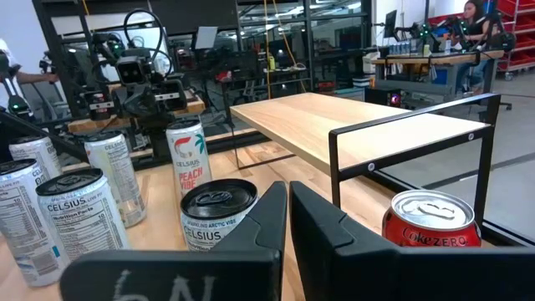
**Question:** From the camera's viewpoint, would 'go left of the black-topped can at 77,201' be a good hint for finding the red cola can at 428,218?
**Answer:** No.

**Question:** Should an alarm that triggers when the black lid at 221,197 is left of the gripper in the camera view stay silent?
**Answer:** No.

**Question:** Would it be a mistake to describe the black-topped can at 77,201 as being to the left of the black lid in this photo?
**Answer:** No.

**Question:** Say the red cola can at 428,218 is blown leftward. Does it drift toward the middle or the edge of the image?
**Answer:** The middle.

